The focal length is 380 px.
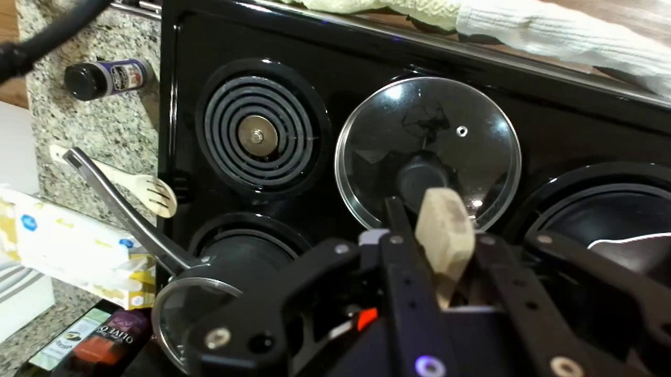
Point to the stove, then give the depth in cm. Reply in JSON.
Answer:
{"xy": [341, 46], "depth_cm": 43.3}

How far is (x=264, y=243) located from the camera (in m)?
0.524

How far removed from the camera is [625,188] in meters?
0.419

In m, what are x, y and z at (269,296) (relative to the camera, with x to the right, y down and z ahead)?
(-0.018, 0.028, 0.099)

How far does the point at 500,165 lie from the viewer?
1.366 feet

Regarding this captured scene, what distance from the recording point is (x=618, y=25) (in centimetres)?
42.7

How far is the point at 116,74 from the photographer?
19.41 inches

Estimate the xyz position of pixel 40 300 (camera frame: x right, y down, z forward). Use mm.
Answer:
(-644, 242, 833)

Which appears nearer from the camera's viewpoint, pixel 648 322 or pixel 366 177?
pixel 648 322

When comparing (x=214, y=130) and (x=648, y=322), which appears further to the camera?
(x=214, y=130)

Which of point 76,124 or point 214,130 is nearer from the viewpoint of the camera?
point 214,130

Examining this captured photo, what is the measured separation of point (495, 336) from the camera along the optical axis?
0.087 meters

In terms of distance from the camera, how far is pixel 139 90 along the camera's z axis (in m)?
0.572

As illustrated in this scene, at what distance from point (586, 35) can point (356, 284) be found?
18.21 inches

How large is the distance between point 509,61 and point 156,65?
46.7 cm

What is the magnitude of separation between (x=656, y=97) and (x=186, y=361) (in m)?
0.524

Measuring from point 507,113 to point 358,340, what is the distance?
0.407 m

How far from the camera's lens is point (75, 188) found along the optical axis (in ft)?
2.230
